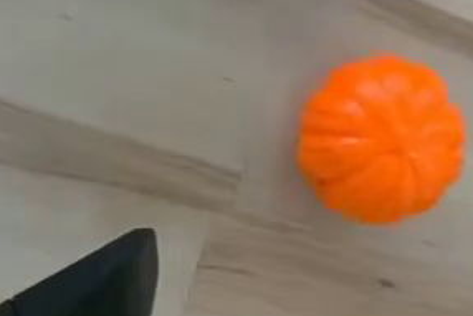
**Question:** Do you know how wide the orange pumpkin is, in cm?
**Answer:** roughly 5.0cm

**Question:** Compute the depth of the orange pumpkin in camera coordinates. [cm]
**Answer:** roughly 15.4cm

